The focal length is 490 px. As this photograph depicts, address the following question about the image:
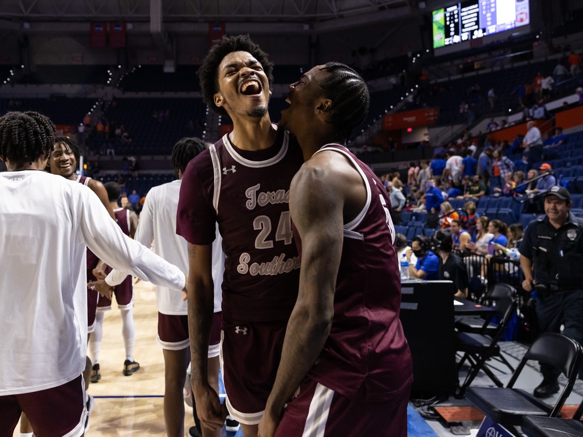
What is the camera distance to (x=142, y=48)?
89.0ft

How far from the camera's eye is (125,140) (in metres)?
23.7

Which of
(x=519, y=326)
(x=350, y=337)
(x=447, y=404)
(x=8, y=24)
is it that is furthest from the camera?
(x=8, y=24)

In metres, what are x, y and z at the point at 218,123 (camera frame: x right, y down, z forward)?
(-3.74, -4.87, 25.21)

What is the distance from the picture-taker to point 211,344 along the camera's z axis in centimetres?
294

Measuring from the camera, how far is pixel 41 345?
1774 mm

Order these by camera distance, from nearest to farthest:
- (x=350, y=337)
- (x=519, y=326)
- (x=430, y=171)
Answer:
1. (x=350, y=337)
2. (x=519, y=326)
3. (x=430, y=171)

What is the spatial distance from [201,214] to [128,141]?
23.4 m

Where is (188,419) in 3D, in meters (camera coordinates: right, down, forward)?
(-0.74, 1.43, 3.53)

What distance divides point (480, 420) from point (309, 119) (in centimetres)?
299

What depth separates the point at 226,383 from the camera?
73.3 inches

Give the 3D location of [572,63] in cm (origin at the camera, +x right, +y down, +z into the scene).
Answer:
(930, -515, 1618)

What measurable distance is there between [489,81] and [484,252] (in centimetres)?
1692

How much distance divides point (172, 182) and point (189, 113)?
76.9 feet

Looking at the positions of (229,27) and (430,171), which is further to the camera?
(229,27)

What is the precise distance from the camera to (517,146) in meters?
12.9

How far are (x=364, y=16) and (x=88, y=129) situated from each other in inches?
565

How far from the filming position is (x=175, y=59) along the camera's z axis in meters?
27.2

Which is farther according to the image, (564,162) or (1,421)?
(564,162)

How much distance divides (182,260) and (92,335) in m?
1.62

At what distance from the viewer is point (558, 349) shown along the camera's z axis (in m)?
2.90

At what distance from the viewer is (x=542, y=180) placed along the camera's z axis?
8.54 metres

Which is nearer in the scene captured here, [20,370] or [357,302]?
[357,302]
